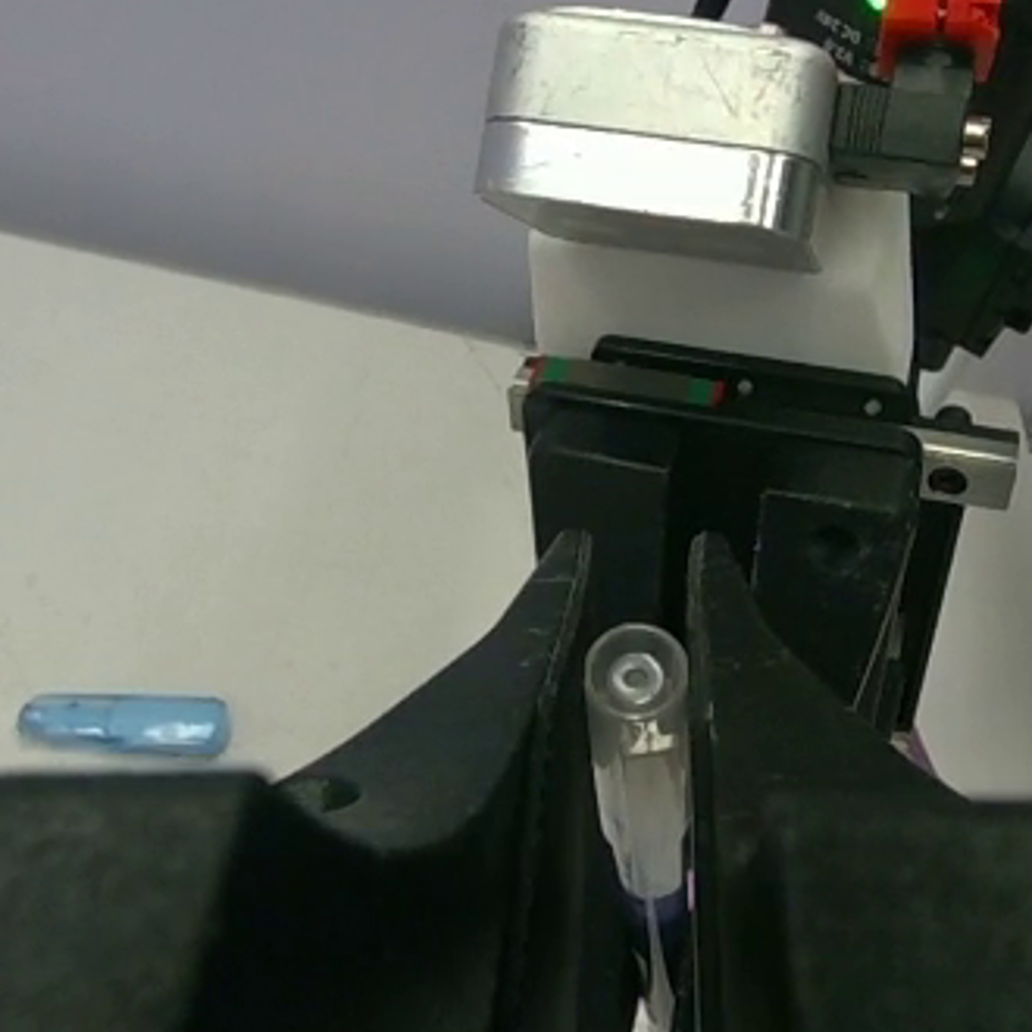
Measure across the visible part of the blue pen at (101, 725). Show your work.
True size ≈ 8.6 cm
Opposite edges: (20, 725), (229, 725)
Size in the image = 229 - 20 = 209 px
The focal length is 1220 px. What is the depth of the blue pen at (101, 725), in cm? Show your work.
Depth = focal length × true size / size in the image = 1220 × 8.6 / 209 = 50.2 cm
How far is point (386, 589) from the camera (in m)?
0.63
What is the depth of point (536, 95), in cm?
14.4
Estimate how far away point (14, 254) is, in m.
0.74
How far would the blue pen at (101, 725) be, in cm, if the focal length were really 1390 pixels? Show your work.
Depth = focal length × true size / size in the image = 1390 × 8.6 / 209 = 57.2 cm
